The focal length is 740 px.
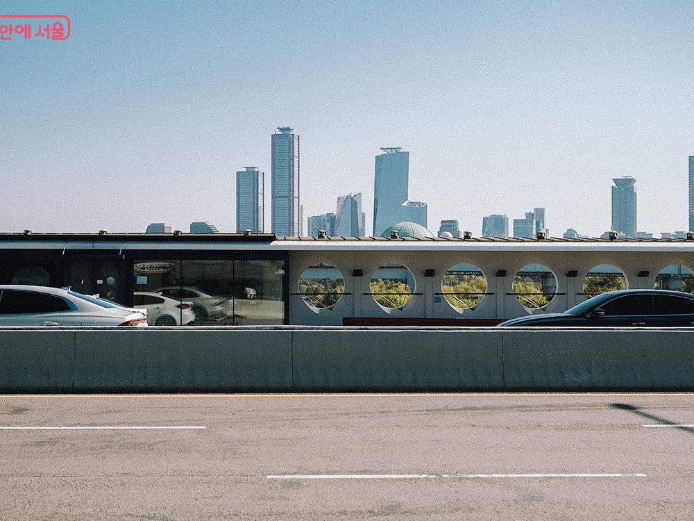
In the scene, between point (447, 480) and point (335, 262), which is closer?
point (447, 480)

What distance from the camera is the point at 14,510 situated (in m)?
5.96

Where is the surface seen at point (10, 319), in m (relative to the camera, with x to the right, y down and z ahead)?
(-6.64, 1.16, 14.82)

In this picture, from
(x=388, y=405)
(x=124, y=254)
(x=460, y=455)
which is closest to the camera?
(x=460, y=455)

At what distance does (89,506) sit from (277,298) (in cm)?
1662

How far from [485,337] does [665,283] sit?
17820mm

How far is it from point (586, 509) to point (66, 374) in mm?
9021

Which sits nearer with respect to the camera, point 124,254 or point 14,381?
point 14,381

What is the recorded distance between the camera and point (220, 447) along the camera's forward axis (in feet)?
26.5

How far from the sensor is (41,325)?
48.0 ft

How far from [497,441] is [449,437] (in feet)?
1.86

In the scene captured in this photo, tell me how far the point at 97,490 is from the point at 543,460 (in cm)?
428

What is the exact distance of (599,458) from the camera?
298 inches

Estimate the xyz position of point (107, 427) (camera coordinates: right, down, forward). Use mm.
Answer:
(-2951, 2056, 9206)

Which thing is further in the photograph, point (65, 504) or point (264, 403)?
point (264, 403)

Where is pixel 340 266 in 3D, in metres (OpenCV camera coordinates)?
(-0.21, 0.19, 23.61)

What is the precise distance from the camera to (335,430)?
9.04 m

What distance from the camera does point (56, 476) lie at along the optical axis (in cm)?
697

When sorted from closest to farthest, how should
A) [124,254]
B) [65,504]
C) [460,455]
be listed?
[65,504]
[460,455]
[124,254]

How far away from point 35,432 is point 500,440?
5.48 m

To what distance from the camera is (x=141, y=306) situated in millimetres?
22278

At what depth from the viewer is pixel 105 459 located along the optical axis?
7.58 meters

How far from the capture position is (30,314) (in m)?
14.9
